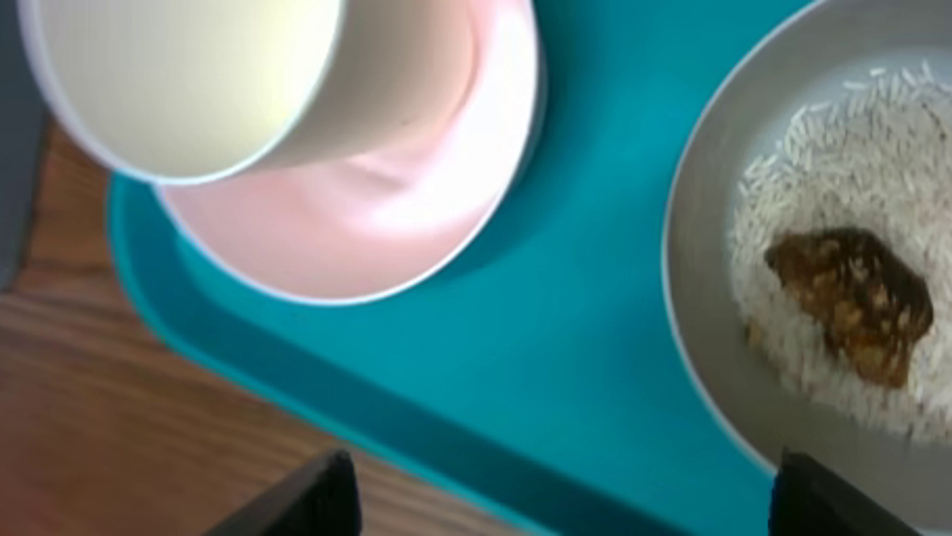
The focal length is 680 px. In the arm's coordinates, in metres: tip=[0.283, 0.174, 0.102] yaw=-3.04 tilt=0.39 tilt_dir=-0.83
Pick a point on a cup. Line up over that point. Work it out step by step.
Cup: at (327, 61)
Going straight down, the gripper lands at: (652, 315)
Offset right in the picture ≈ -0.050 m
Offset up in the picture ≈ 0.062 m
Picture right, in the arm's axes = (cos(yaw), sin(yaw)) = (cos(-3.04), sin(-3.04)) = (-0.995, -0.101)
Picture up, in the arm's axes = (-sin(yaw), cos(yaw)) = (0.101, -0.995)
Move = offset right × picture right + offset up × picture up = -0.050 × (-0.995, -0.101) + 0.062 × (0.101, -0.995) = (0.056, -0.057) m
New position = tip + move = (0.283, 0.174) + (0.056, -0.057) = (0.339, 0.117) m
Distance to move = √(0.056² + (-0.057)²) = 0.080 m
Lined up before the move (within 0.02 m)? 0.080 ≥ 0.02, so no
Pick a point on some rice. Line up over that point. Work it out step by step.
Rice: at (940, 162)
Going straight down, the gripper lands at: (652, 315)
Offset right in the picture ≈ 0.070 m
Offset up in the picture ≈ 0.046 m
Picture right, in the arm's axes = (cos(yaw), sin(yaw)) = (cos(-3.04), sin(-3.04)) = (-0.995, -0.101)
Picture up, in the arm's axes = (-sin(yaw), cos(yaw)) = (0.101, -0.995)
Move = offset right × picture right + offset up × picture up = 0.070 × (-0.995, -0.101) + 0.046 × (0.101, -0.995) = (-0.065, -0.053) m
New position = tip + move = (0.283, 0.174) + (-0.065, -0.053) = (0.218, 0.121) m
Distance to move = √((-0.065)² + (-0.053)²) = 0.084 m
Lined up before the move (within 0.02 m)? 0.084 ≥ 0.02, so no
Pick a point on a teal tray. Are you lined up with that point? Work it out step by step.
Teal tray: at (499, 377)
Going straight down, the gripper lands at: (652, 315)
Offset right in the picture ≈ -0.049 m
Offset up in the picture ≈ -0.024 m
Picture right, in the arm's axes = (cos(yaw), sin(yaw)) = (cos(-3.04), sin(-3.04)) = (-0.995, -0.101)
Picture up, in the arm's axes = (-sin(yaw), cos(yaw)) = (0.101, -0.995)
Move = offset right × picture right + offset up × picture up = -0.049 × (-0.995, -0.101) + (-0.024) × (0.101, -0.995) = (0.046, 0.029) m
New position = tip + move = (0.283, 0.174) + (0.046, 0.029) = (0.329, 0.203) m
Distance to move = √(0.046² + 0.029²) = 0.054 m
Lined up (within 0.02 m)? 0.054 ≥ 0.02, so no
